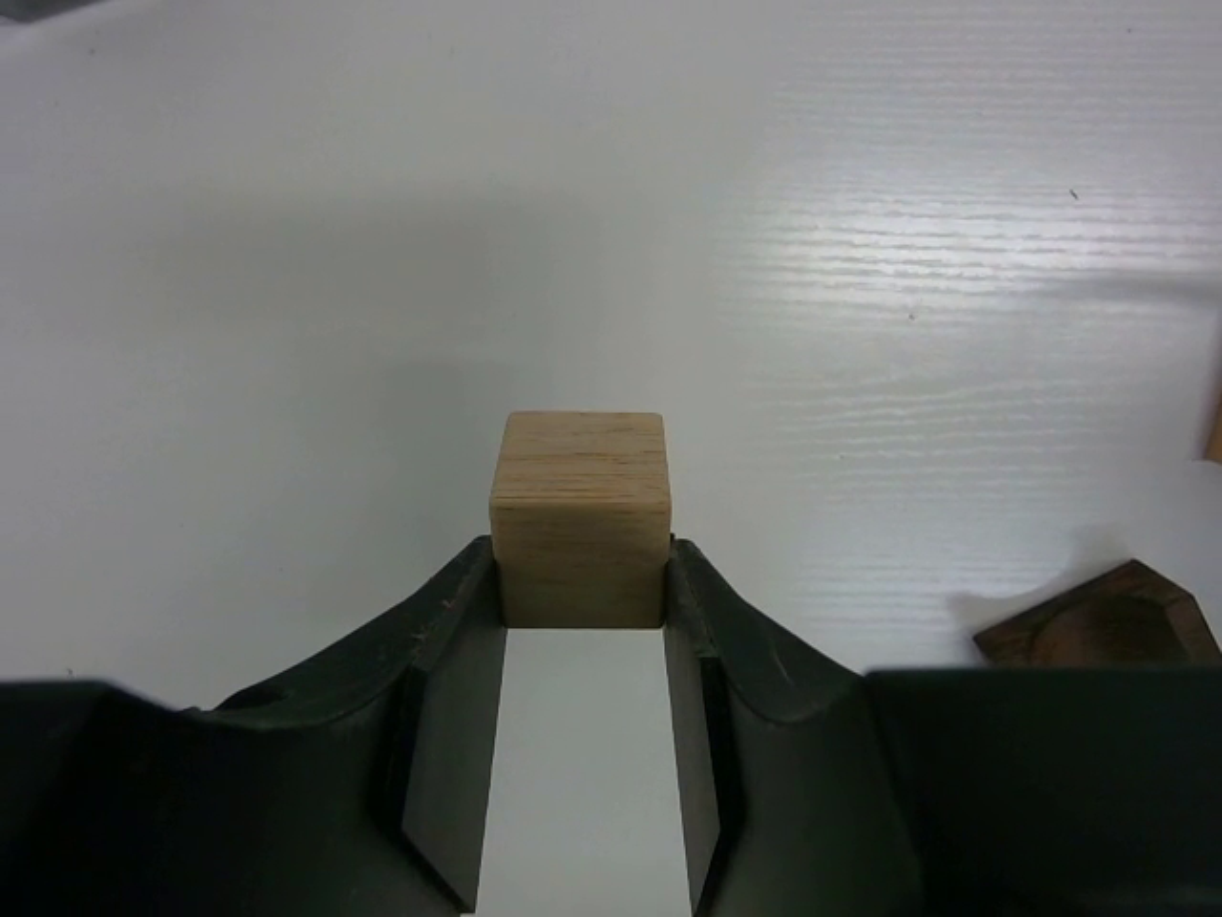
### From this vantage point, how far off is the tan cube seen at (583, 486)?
12.8 cm.

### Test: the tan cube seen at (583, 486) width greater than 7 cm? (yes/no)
No.

